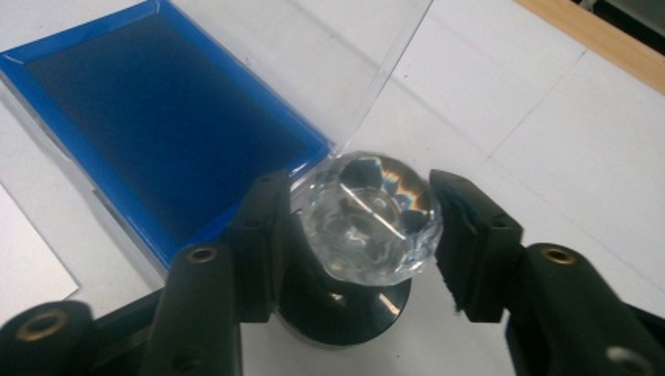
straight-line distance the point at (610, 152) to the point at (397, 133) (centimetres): 13.4
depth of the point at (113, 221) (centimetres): 13.8
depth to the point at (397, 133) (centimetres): 18.5
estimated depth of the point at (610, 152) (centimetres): 20.3
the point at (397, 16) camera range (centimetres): 23.7
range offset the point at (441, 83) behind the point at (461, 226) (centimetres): 13.0
